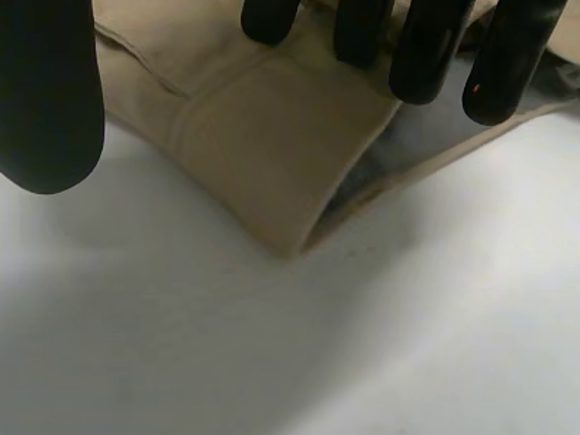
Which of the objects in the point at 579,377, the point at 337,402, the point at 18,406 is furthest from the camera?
the point at 579,377

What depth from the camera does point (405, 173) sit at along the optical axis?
0.19 metres

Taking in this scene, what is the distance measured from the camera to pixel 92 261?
4.81 inches

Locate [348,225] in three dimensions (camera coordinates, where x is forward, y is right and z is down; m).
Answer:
(0.165, 0.017, 0.002)

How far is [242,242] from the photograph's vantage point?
0.471 ft

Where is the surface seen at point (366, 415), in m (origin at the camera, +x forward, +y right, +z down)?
(0.131, 0.017, 0.043)

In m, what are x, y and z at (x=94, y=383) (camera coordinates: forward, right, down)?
(0.109, -0.036, 0.031)

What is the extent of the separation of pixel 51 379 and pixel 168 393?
0.86 inches

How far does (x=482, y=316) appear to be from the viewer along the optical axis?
0.552 feet

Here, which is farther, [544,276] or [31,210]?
[544,276]

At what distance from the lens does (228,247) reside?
0.462 feet

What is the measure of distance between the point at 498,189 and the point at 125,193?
14.3cm

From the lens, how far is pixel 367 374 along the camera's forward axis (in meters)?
0.14

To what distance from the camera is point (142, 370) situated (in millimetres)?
114

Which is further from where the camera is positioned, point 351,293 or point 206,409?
point 351,293

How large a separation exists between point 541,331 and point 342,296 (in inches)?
2.78

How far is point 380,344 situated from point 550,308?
74mm

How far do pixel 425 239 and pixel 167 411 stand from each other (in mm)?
96

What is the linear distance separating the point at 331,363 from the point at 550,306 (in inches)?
3.54

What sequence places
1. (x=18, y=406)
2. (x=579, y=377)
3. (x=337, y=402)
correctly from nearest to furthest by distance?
(x=18, y=406) < (x=337, y=402) < (x=579, y=377)

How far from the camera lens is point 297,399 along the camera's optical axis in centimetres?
12.5

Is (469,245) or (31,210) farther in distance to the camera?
(469,245)

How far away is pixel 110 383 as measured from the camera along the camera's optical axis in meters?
0.11
